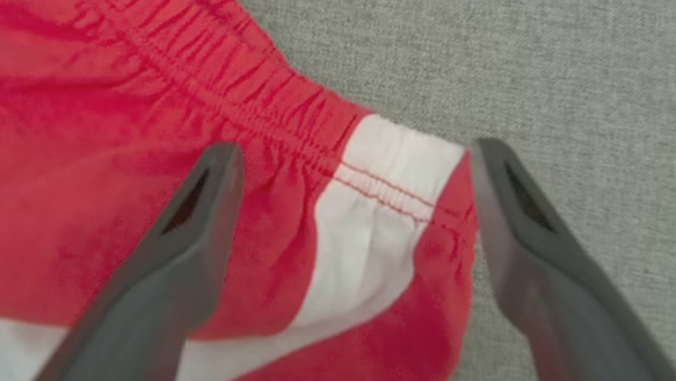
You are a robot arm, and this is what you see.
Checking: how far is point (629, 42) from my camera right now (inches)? 6.4 inches.
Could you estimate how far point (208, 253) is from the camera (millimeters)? 86 millimeters.
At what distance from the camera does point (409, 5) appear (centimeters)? 15.9 centimeters.
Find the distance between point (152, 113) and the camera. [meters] 0.125 meters.
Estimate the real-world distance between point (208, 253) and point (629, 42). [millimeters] 140 millimeters.
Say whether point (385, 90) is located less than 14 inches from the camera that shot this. Yes.
